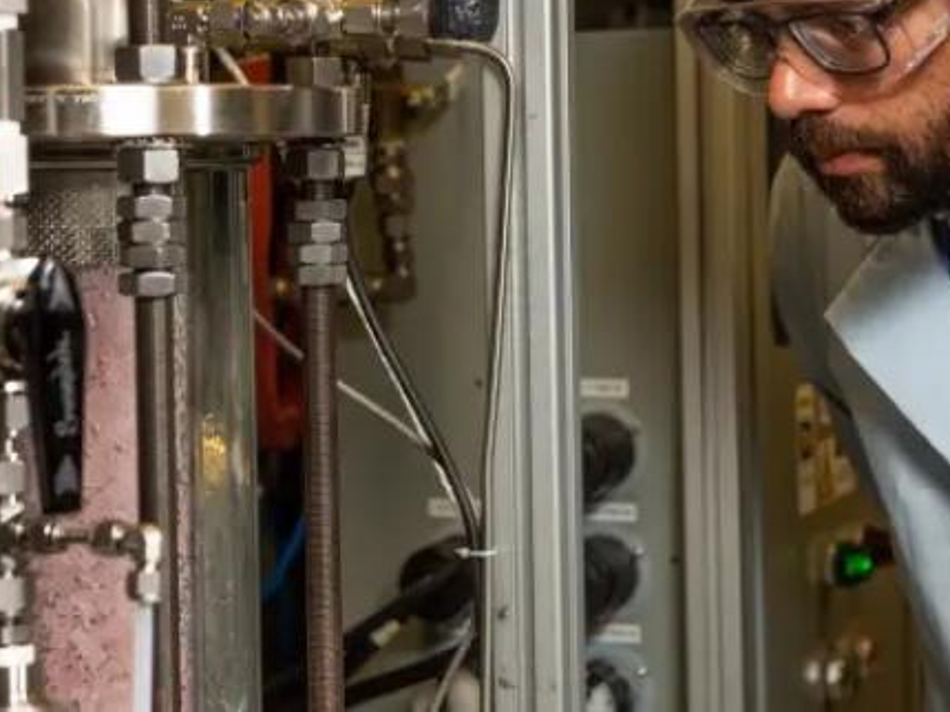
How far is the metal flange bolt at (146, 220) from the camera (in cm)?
74.4
